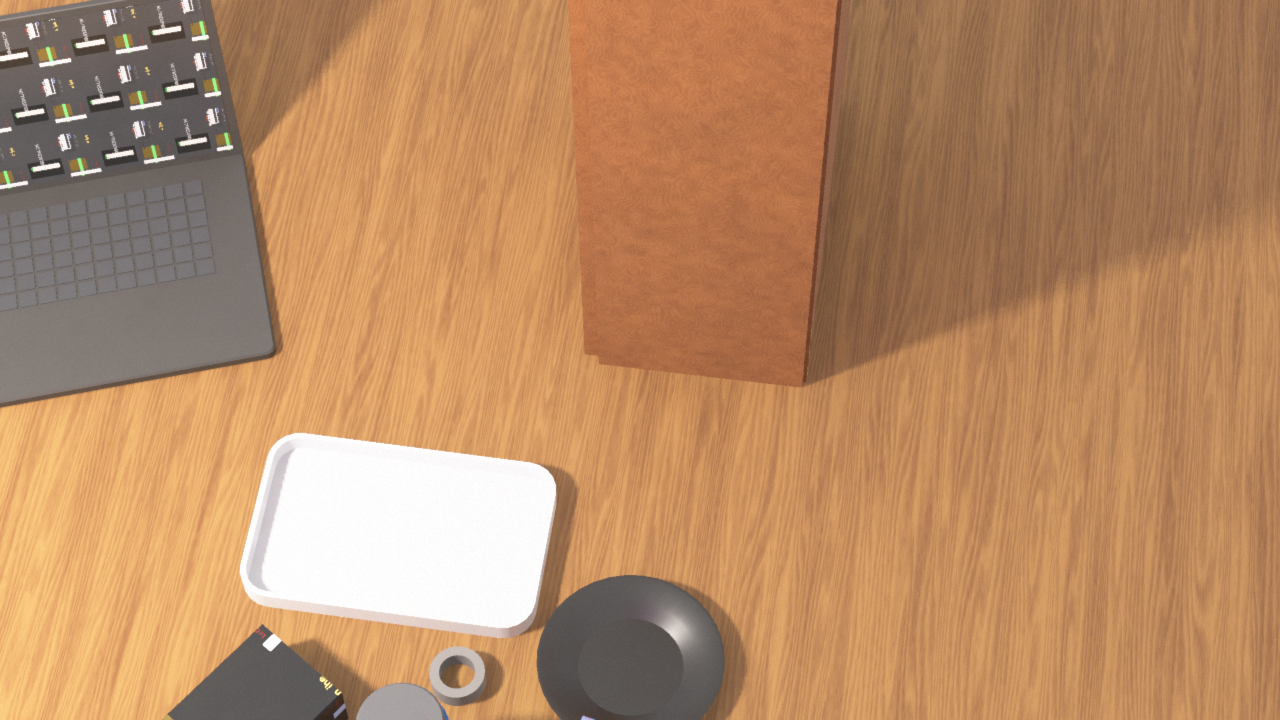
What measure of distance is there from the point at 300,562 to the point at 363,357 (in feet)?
0.731

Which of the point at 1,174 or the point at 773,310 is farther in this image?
the point at 1,174

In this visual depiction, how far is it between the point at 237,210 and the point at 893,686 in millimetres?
794

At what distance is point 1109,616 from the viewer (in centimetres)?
238.2

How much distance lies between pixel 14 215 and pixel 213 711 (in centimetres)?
59.6

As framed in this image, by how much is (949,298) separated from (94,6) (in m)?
0.851

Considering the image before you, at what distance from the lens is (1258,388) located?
8.206 feet

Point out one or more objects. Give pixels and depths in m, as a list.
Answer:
- plate (630, 653): 2.362 m
- tray (400, 535): 2.424 m

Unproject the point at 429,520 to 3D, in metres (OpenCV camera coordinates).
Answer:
(-0.192, 0.147, 2.432)

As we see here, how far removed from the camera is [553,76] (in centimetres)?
269.3

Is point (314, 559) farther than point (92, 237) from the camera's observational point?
No

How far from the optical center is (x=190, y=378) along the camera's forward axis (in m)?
2.514

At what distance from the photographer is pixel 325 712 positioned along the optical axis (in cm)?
228.4

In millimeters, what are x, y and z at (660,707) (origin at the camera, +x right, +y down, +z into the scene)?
(18, 305, 2335)

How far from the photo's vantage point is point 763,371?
248.9 cm

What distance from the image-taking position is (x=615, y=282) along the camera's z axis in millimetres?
2391

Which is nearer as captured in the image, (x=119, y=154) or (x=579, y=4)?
(x=579, y=4)

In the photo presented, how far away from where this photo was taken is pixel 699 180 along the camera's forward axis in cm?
223.5
